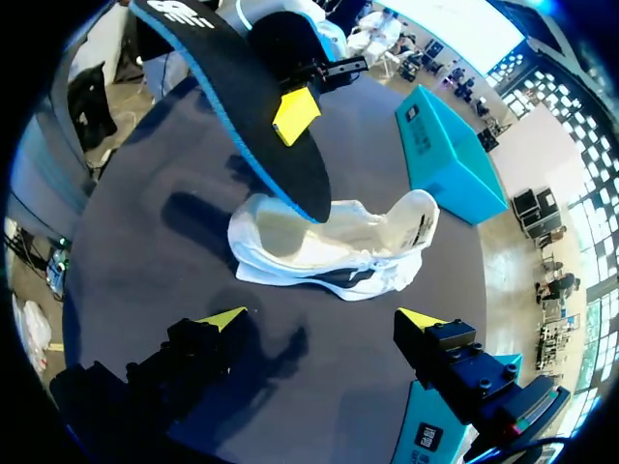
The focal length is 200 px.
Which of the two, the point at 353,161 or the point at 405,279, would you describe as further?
the point at 353,161

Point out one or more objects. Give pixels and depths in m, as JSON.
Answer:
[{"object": "shoe", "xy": [333, 244], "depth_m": 0.282}, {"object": "insole", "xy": [241, 97], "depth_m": 0.081}]

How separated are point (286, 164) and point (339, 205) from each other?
0.098 metres

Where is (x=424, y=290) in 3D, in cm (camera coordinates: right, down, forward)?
(19.7, 10.3, 35.4)

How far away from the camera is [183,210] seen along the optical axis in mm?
243

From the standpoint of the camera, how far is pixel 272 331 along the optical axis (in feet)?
0.784

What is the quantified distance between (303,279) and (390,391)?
25.1 centimetres

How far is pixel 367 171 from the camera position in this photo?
0.400 meters

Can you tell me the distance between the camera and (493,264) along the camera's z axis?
79.13 inches

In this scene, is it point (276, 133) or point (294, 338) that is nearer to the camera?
point (276, 133)

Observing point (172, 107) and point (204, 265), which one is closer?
point (204, 265)

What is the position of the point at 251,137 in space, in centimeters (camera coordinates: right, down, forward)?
(-3.6, -5.0, 8.9)

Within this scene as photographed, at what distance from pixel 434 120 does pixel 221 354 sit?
0.554 metres

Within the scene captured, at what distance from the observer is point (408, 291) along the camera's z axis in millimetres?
339

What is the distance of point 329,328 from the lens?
267mm

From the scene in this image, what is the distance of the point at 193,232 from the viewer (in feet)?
0.788

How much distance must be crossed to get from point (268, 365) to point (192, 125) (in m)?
0.429

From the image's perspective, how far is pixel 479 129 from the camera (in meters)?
4.055
